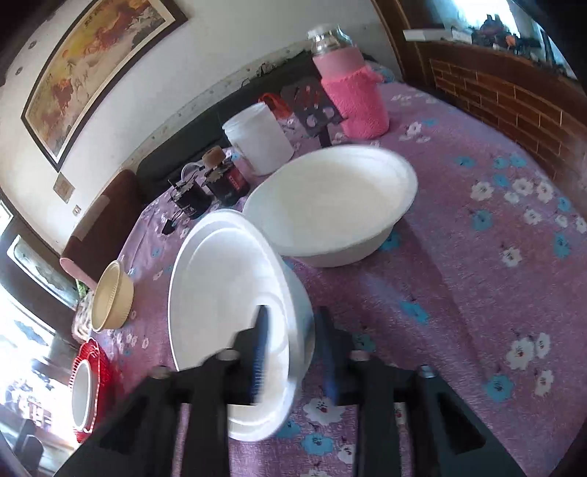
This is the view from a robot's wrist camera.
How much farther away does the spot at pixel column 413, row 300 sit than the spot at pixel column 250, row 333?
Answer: 5.2 centimetres.
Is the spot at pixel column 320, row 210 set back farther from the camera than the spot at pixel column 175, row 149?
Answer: Nope.
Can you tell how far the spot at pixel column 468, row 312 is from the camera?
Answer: About 11.9 centimetres.
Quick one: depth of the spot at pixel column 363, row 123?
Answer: It's roughly 27.1 centimetres from the lens.
